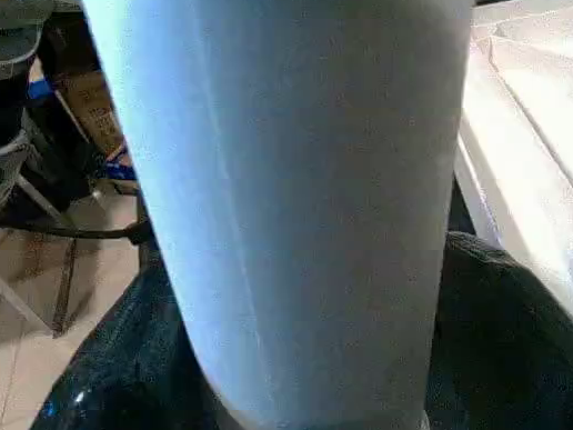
Prompt: Estimate the depth separation of the point at [558, 88] relative to the point at [459, 381].
Response: By about 33.9 centimeters.

Prompt: Camera distance of the leg @ [293, 180]?
Response: Maybe 5.0 centimeters.

Prompt: How far does the camera sit from the point at [142, 413]?
Response: Somewhere near 5.9 centimeters.

Prompt: What depth would a depth sensor at the camera report for the point at [288, 271]?
Response: Around 5.6 centimeters.

Prompt: What's the range from the camera to the point at [264, 351]?
Response: 6.3 centimeters or so.

